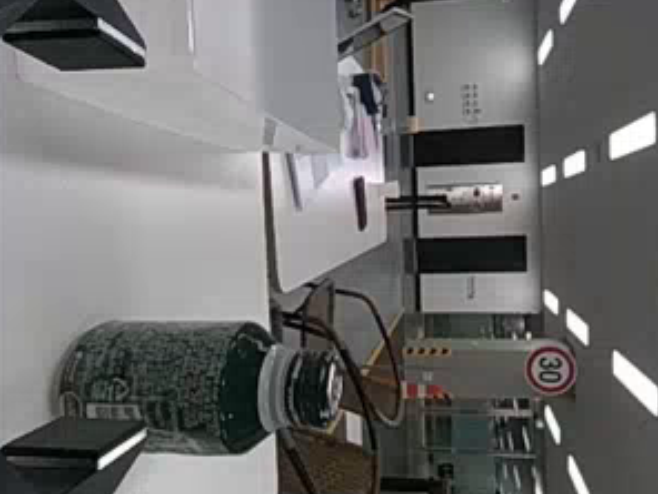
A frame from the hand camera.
**Question:** How much distance separates the camera from pixel [627, 96]? A rough figure will do.
**Answer:** 4355 mm

**Question:** what is distance between pixel [30, 116] and the dark bottle at [167, 383]
A rough figure will do.
**Answer:** 142 mm

